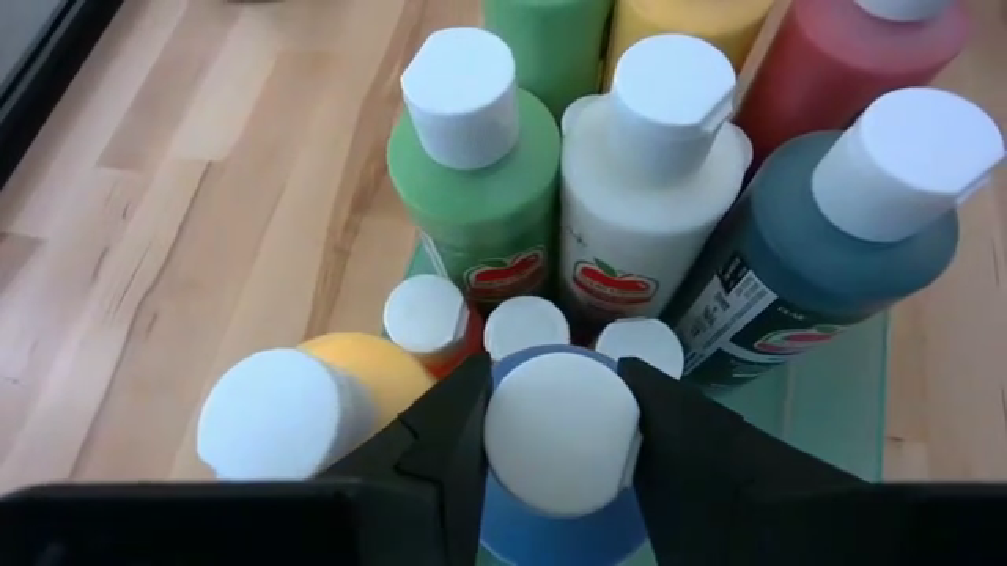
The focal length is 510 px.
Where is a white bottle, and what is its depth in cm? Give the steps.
Position in the image: (655, 187)
Endpoints: (561, 176), (741, 181)
Apparent span = √((741 − 561)² + (181 − 176)²) = 180 px
True span ≈ 4.7 cm
Depth = focal length × true span / apparent span = 510 × 4.7 / 180 = 13.3 cm
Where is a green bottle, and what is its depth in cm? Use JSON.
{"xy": [472, 173], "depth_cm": 13.3}
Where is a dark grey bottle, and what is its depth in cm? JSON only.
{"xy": [826, 236], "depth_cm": 12.1}
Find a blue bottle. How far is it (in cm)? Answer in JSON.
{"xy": [560, 470], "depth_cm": 8.2}
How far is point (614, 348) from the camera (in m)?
0.155
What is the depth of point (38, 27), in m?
0.350
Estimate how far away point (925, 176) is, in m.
0.099
